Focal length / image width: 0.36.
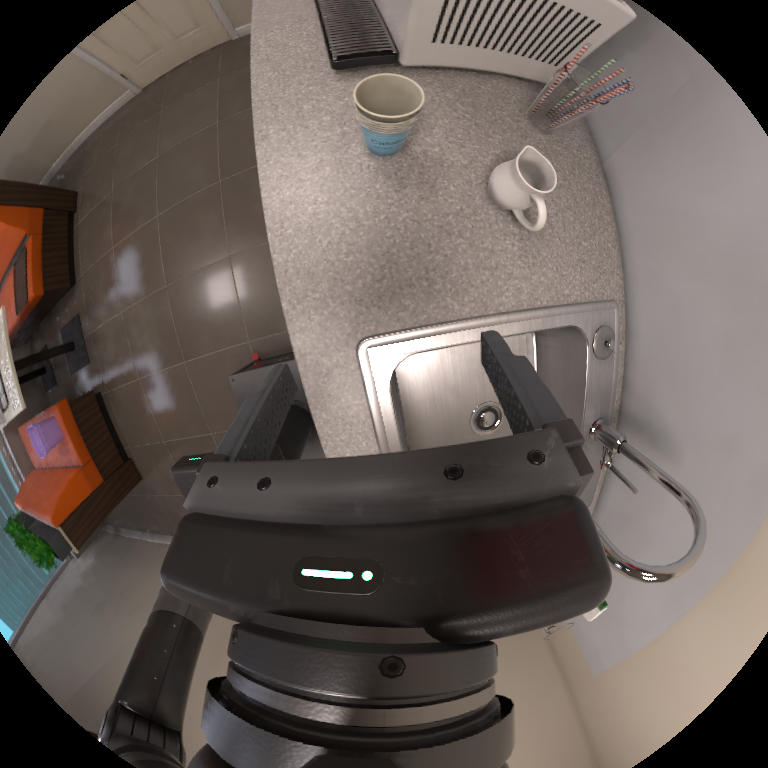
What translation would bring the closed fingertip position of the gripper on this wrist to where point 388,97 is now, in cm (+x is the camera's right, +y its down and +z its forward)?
(0.6, -34.8, 5.8)

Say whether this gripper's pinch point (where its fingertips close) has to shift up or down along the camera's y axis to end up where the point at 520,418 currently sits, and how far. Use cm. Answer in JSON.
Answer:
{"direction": "down", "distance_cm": 2.5}

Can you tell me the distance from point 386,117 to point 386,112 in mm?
102

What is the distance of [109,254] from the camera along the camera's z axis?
3.272 feet

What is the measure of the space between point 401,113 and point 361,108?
0.097m

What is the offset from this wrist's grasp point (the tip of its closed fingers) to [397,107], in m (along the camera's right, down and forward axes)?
(0.018, -0.348, 0.076)

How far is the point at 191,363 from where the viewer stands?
1272 millimetres

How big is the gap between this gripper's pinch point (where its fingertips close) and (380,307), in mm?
239

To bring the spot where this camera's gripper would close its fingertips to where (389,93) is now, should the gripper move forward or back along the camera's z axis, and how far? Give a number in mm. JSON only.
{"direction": "forward", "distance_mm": 50}

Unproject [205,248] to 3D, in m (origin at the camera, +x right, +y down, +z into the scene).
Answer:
(-0.918, -0.697, 1.091)

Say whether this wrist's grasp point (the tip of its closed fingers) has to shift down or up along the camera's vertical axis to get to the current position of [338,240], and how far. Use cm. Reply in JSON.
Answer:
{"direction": "up", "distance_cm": 18.5}

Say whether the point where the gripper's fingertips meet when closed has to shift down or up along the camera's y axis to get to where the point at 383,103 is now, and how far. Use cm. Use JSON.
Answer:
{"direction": "up", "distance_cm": 35.1}

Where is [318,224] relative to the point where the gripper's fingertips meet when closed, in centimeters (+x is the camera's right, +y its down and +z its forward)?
(-9.0, -20.9, 17.8)

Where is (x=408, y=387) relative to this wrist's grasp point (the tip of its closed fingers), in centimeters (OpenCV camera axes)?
(5.4, 2.0, 43.9)

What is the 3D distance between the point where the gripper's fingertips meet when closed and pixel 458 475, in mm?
102

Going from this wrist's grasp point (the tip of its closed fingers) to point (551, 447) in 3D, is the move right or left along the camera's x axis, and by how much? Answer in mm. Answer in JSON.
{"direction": "right", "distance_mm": 43}

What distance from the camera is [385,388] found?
40.8cm

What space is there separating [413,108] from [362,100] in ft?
0.206

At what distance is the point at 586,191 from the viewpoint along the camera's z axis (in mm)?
315

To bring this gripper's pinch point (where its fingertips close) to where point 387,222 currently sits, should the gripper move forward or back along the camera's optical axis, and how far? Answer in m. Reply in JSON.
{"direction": "forward", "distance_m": 0.182}
